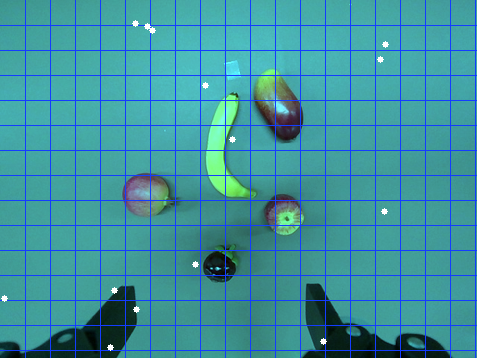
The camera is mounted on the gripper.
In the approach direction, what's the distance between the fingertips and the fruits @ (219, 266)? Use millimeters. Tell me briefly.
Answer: About 351 millimeters along the axis.
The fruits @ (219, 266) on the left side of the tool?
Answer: Yes
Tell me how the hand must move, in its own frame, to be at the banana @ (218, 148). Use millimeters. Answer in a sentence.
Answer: It's 29 millimeters to the left, 90 millimeters up and 346 millimeters forward.
